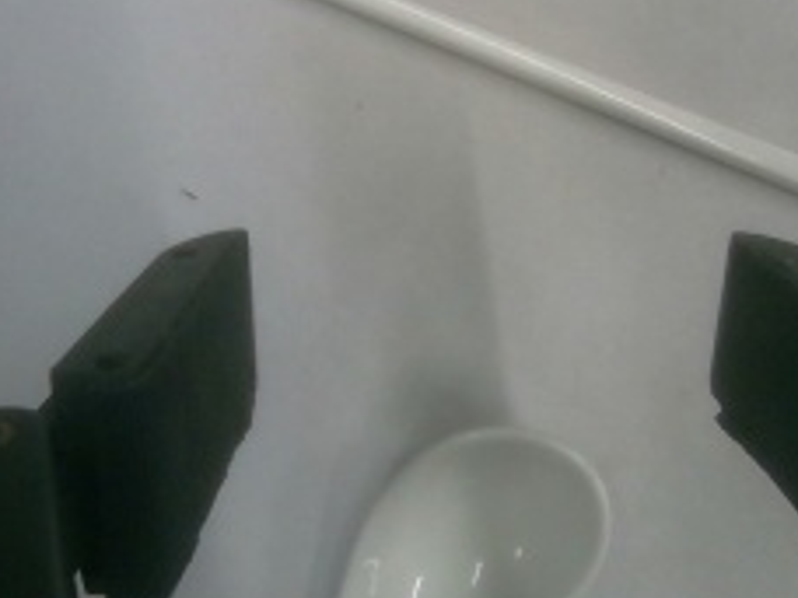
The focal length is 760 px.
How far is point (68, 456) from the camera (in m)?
0.07
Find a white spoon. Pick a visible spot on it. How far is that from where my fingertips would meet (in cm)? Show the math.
Where the fingertips would meet: pixel (475, 271), depth ≈ 11.2 cm
White spoon: pixel (481, 550), depth ≈ 15.4 cm
Ahead = object depth - fingertip depth = 15.4 - 11.2 = 4.2 cm
Right of the fingertips ≈ 0.5 cm
Down from the fingertips ≈ 5.9 cm
Distance = √(ahead² + right² + down²) = √(4.2² + 0.5² + 5.9²) = 7.3 cm
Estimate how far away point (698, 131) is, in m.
0.17
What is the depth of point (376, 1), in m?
0.15
